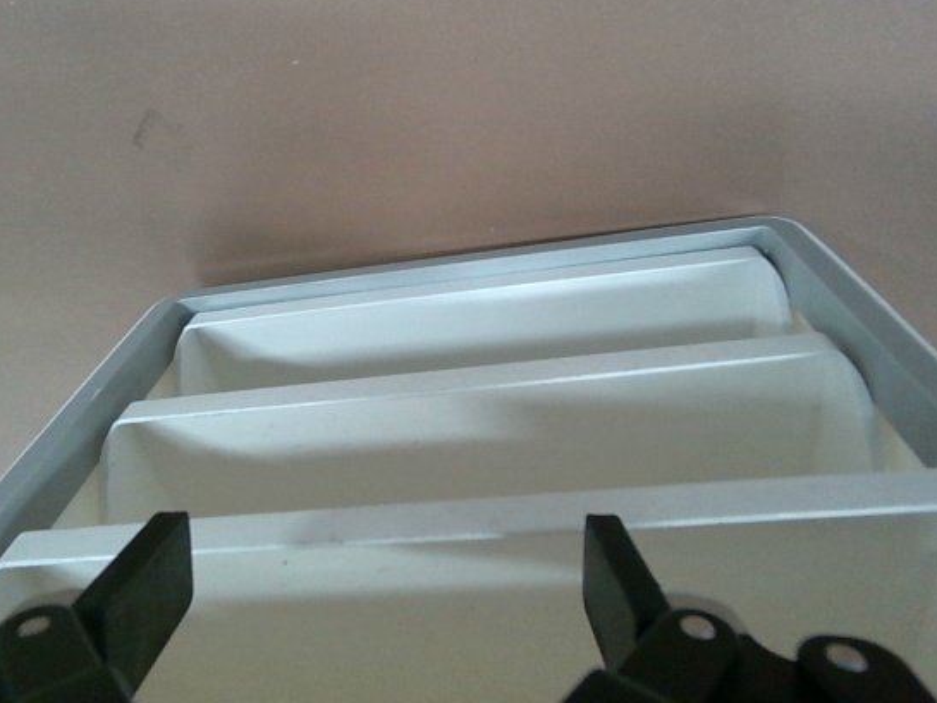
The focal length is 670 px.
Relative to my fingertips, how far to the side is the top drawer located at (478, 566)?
right: 1 in

